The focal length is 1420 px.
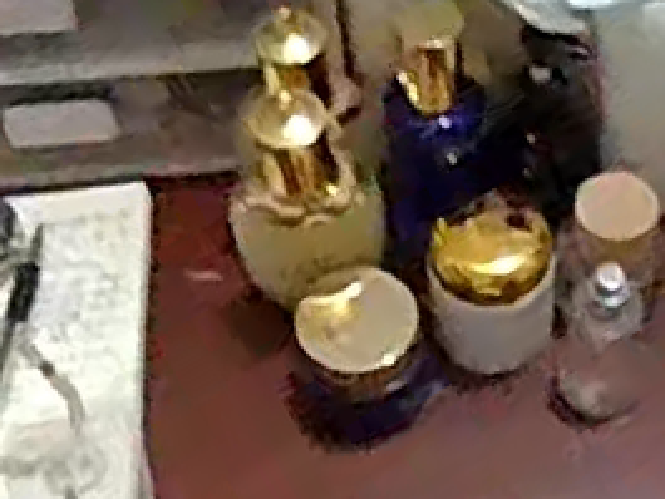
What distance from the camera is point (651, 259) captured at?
2.170 ft

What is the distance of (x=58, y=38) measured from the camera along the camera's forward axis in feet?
2.204

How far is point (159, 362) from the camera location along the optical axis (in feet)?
2.240

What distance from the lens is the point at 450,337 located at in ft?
2.164

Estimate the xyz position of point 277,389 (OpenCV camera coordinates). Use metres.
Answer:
(-0.023, 0.062, 0.658)

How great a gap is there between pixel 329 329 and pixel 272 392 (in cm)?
7.4

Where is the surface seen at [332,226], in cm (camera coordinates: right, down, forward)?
(0.1, -1.0, 66.0)

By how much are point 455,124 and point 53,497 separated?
23.6cm

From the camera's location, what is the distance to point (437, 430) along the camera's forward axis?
2.142 feet

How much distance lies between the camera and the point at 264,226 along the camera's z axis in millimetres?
642

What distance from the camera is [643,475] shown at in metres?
0.633

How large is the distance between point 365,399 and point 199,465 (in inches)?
3.00

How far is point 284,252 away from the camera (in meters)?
0.650

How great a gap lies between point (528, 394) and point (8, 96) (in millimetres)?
281

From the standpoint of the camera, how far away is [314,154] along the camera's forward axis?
60.6 centimetres

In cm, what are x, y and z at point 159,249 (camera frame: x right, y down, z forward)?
(-8.2, -0.1, 71.9)

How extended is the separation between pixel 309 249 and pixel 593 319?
0.134 meters

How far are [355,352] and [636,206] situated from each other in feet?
0.562
